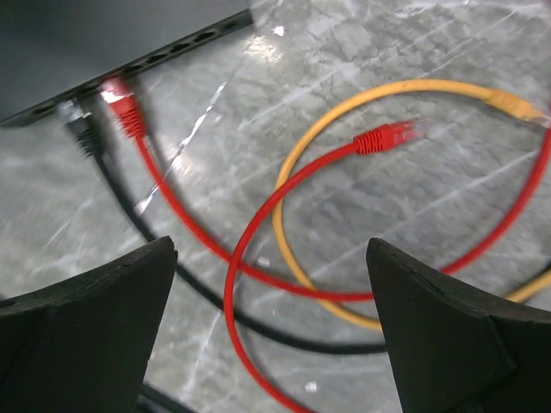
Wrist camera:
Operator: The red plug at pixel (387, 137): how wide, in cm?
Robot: About 1.5 centimeters across.
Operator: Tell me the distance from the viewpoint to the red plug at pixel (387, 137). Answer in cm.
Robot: Maybe 19.6 centimeters.
